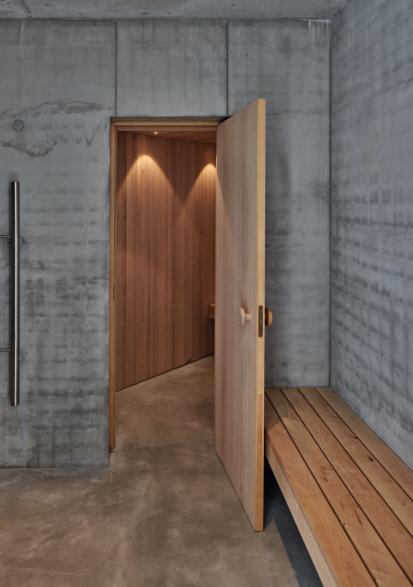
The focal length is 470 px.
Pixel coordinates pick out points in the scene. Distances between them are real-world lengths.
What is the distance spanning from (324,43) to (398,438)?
234 cm

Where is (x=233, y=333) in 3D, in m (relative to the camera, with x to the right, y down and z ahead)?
(0.16, 0.23, 2.73)

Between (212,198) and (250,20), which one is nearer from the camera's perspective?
(250,20)

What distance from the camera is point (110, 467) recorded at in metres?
3.02

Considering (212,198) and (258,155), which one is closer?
(258,155)

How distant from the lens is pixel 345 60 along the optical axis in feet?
8.88

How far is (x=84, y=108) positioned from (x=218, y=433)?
2.24m

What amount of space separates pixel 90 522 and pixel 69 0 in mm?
2813

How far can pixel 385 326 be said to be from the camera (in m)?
2.28

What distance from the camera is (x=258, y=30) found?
2.91m

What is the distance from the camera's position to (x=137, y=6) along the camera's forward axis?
271 centimetres

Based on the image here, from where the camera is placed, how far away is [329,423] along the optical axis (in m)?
2.54

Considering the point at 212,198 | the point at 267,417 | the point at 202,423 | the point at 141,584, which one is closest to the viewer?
the point at 141,584

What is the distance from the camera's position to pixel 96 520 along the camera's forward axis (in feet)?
8.04

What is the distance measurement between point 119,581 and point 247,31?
120 inches

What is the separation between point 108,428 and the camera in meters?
3.06

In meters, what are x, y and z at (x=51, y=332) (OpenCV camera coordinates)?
(-0.98, 0.24, 3.00)

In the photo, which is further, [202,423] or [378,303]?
[202,423]

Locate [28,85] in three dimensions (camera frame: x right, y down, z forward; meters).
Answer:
(-1.08, -1.26, 2.88)

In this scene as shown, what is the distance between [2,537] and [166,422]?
155 centimetres

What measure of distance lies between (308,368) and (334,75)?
1.83 m

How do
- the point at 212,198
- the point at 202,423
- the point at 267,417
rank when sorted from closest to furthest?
the point at 267,417 → the point at 202,423 → the point at 212,198

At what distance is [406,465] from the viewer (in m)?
2.10
